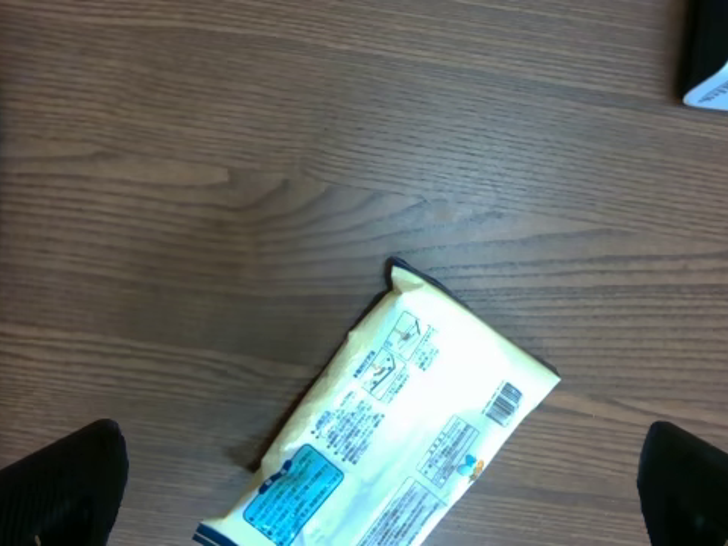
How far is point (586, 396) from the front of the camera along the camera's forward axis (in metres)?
0.349

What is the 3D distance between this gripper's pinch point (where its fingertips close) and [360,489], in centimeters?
22.8

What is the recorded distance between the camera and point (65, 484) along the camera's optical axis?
7.6cm

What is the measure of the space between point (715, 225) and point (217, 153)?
1.152 ft

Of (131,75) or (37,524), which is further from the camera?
(131,75)

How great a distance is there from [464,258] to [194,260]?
7.22 inches

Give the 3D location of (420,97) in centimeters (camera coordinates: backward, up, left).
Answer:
(-33.1, 11.8, -3.8)

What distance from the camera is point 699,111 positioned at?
338 mm

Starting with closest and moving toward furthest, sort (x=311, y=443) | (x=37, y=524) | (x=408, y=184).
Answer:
1. (x=37, y=524)
2. (x=311, y=443)
3. (x=408, y=184)

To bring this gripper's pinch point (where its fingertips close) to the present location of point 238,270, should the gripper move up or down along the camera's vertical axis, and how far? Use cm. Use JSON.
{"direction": "up", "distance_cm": 3.6}

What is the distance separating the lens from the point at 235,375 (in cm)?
34.0

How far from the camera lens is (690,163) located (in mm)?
340

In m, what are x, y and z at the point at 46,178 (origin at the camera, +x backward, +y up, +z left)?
(-0.327, 0.063, 0.209)

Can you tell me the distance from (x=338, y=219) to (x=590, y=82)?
0.647 feet

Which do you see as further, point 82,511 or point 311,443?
point 311,443

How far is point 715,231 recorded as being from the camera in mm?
344

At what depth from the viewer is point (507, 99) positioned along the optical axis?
0.333 m

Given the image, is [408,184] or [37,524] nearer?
[37,524]

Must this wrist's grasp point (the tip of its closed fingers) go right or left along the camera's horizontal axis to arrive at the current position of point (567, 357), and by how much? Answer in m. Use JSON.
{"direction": "right", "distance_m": 0.144}

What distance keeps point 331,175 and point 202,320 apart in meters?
0.132

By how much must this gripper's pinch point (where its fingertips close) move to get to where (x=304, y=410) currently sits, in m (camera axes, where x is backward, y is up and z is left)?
(-0.228, -0.056, 0.040)

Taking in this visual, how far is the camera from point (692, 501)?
0.254ft

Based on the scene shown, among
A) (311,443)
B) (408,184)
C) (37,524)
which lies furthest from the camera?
(408,184)

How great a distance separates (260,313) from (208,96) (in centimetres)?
14.8

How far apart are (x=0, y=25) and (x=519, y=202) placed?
35.9cm

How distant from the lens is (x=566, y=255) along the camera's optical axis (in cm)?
34.2

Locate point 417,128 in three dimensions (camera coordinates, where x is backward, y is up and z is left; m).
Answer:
(-0.332, 0.098, -0.036)
